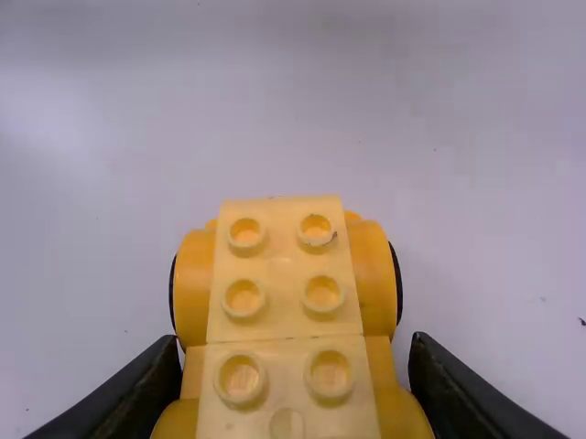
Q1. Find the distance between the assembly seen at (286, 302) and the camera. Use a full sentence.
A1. The assembly seen at (286, 302) has a depth from the camera of 7.2 cm.

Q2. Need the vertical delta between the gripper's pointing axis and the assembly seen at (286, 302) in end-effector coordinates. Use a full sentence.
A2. On the wrist cam picture, the assembly seen at (286, 302) is away from where the fingers aim, vertically, by 2.7 cm up.

